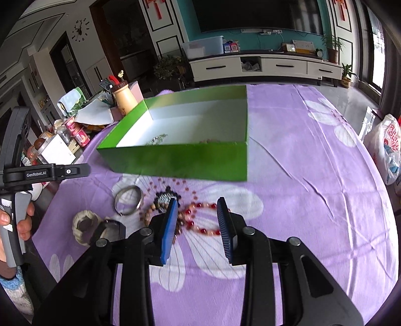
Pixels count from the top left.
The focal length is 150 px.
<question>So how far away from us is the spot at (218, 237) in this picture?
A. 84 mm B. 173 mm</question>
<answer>B</answer>
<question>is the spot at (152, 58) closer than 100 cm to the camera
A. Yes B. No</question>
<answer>B</answer>
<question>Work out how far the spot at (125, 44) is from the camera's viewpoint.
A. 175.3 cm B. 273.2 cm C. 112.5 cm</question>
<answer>B</answer>
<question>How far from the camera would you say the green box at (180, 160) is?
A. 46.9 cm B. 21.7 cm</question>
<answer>B</answer>
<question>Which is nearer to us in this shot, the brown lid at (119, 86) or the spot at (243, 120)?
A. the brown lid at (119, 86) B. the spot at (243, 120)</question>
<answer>B</answer>
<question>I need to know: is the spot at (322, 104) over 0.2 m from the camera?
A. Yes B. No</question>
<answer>A</answer>
